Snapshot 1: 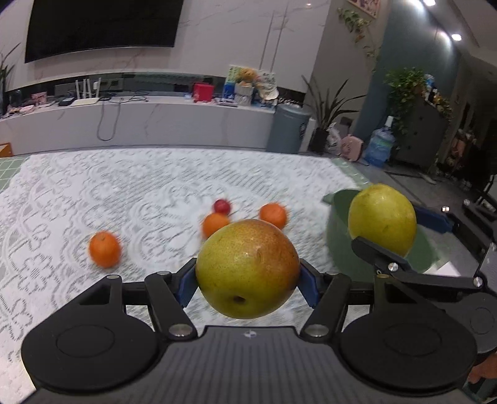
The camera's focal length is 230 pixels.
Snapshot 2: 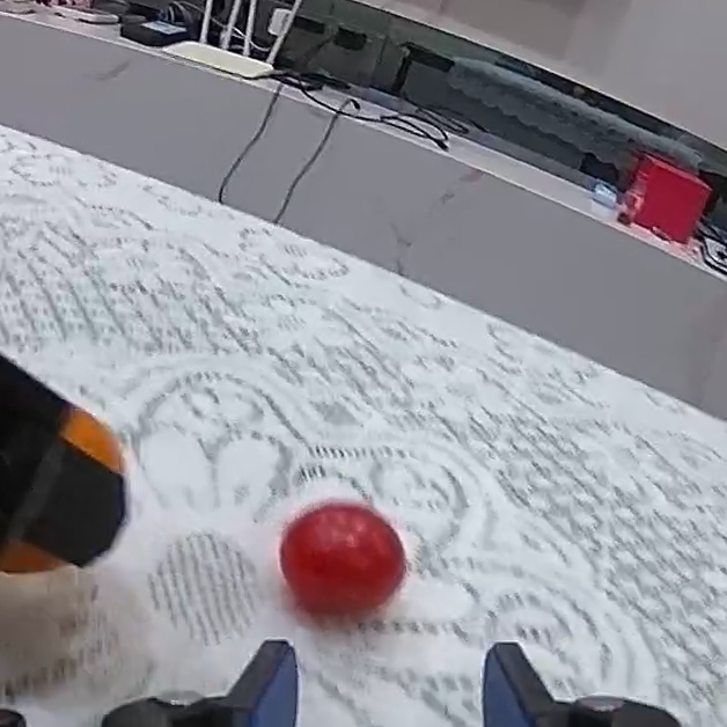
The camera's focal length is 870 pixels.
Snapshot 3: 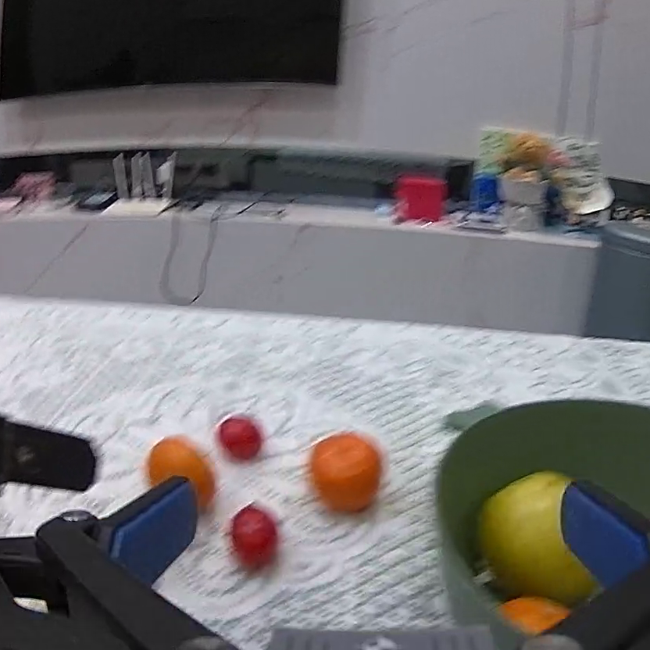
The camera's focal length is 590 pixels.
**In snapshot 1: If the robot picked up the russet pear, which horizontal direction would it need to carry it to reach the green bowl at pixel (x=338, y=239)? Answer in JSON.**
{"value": "right"}

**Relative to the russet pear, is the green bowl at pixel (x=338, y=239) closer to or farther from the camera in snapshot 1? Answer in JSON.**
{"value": "farther"}

